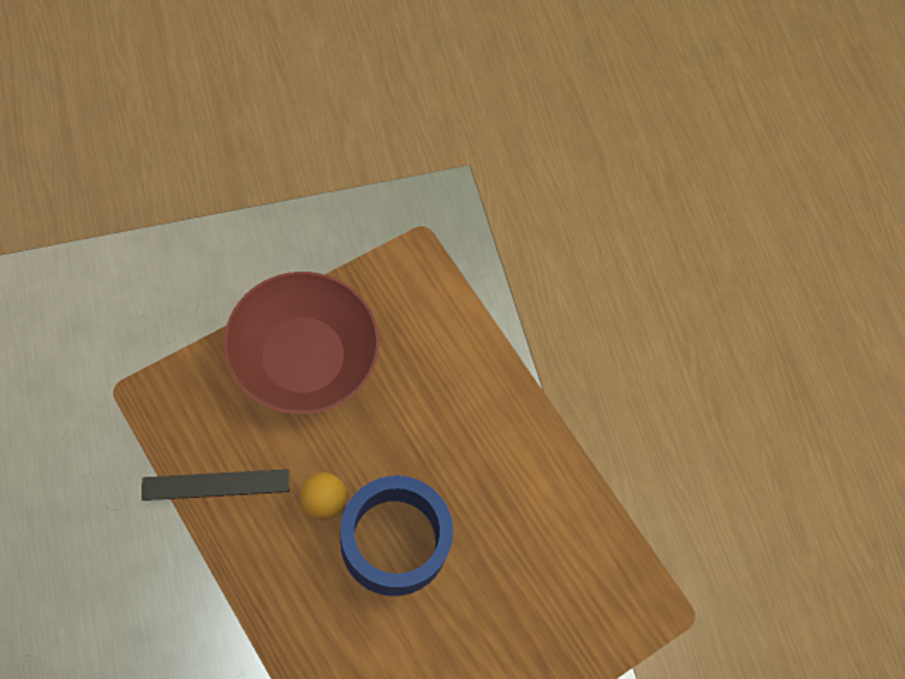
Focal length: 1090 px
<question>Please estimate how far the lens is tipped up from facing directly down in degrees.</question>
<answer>Roughly 23 degrees.</answer>
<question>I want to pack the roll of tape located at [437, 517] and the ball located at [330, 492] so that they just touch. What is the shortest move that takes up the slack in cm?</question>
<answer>Roughly 0.5 centimeters.</answer>
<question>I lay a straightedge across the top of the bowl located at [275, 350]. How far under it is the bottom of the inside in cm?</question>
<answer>Roughly 3.6 centimeters.</answer>
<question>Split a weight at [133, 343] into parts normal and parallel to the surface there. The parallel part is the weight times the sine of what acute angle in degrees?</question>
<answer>Roughly 0 degrees.</answer>
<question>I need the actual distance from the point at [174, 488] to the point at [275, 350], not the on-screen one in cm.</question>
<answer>Roughly 16.4 centimeters.</answer>
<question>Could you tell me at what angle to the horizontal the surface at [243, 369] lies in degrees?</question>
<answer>Roughly 51 degrees.</answer>
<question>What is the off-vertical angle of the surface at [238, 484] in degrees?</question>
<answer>Roughly 90 degrees.</answer>
